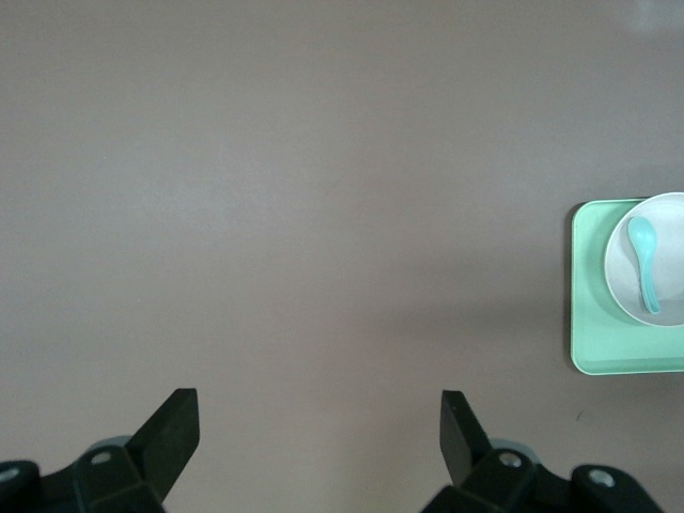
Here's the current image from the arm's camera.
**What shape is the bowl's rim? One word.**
Round

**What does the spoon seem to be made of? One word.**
Plastic

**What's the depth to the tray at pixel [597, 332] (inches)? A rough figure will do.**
25

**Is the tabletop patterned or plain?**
The tabletop is plain, with a smooth, slightly shiny surface.

